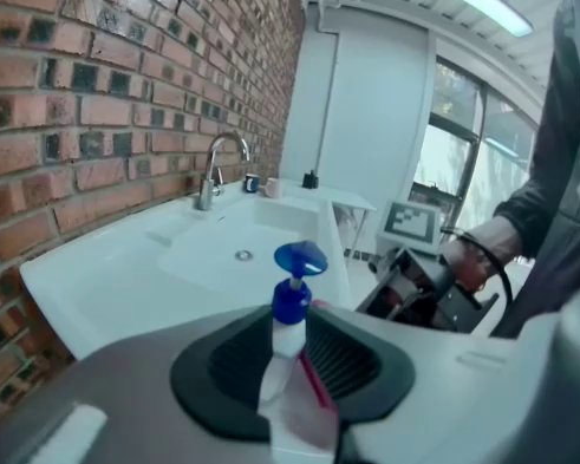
**From the camera, how far is the spot at [295, 159] in cm?**
180.2

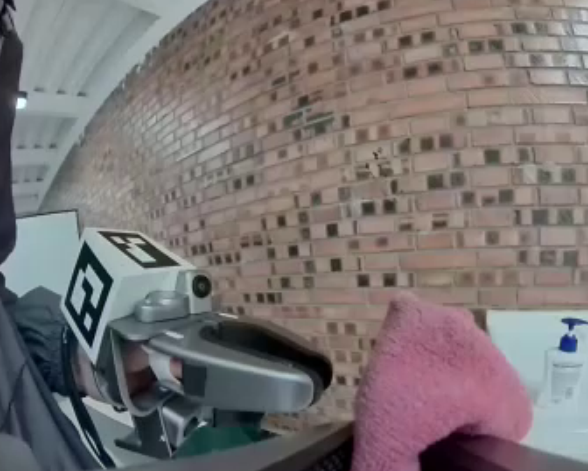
**From the camera, how far is the spot at [538, 319] in cm?**
52.7

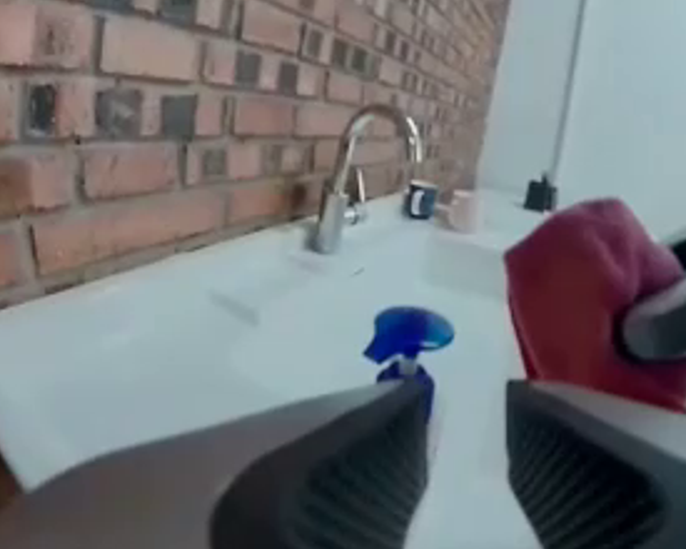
**From the camera, how far is the spot at [205, 91] in cm?**
42.6

